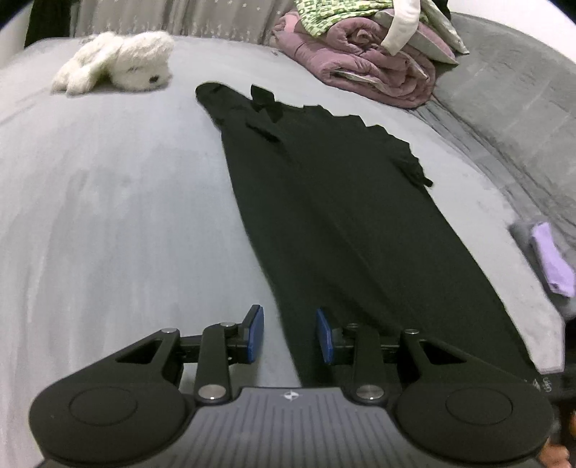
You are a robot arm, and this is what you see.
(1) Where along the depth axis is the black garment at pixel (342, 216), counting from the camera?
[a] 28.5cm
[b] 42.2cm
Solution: a
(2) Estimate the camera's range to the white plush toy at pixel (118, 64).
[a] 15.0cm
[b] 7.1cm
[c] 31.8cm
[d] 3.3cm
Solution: c
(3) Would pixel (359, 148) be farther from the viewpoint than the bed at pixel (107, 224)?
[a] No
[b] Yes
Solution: b
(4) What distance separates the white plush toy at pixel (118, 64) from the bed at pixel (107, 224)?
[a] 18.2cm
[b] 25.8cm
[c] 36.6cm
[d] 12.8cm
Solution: c
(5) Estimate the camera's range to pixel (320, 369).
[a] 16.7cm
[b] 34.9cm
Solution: a
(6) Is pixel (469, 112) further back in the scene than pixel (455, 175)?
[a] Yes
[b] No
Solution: a
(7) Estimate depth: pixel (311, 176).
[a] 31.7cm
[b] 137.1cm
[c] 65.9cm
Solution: a
